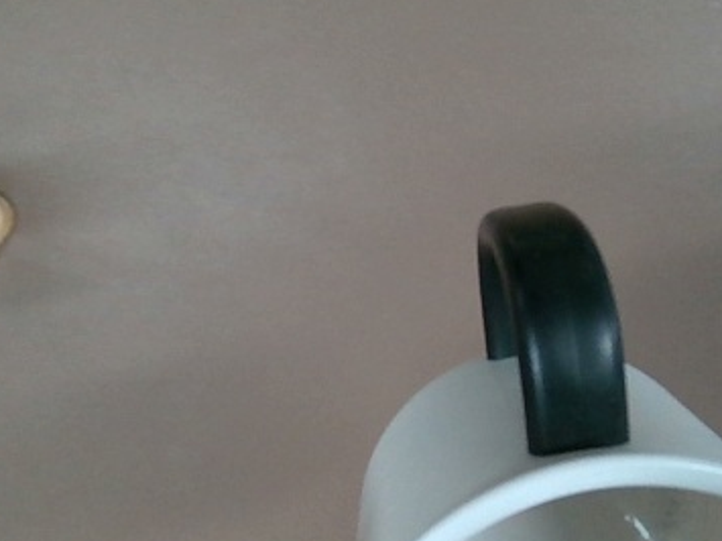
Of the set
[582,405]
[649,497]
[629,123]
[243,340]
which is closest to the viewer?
[582,405]

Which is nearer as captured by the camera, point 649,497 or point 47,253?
point 649,497

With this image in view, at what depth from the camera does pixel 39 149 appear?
0.43 m

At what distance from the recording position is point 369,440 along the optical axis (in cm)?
43.6

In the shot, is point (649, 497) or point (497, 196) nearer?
point (649, 497)

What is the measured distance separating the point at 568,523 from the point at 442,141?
0.858 ft

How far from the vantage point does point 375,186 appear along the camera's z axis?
42.1cm

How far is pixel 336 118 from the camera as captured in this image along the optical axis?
16.48 inches

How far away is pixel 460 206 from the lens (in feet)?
1.37

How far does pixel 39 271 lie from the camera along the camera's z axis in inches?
17.36

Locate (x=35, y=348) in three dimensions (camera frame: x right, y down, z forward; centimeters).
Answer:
(-18.1, 4.5, 44.6)

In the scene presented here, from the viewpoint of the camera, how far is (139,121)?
427 mm

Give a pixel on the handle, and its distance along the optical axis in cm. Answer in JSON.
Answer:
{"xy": [554, 326], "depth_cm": 11.6}

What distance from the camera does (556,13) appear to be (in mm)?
404

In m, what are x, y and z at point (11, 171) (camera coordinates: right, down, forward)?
(-0.186, -0.051, 0.436)

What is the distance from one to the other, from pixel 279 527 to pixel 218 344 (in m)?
0.11

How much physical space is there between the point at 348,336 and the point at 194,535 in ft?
0.49

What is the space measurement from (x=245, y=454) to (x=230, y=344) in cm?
6.4
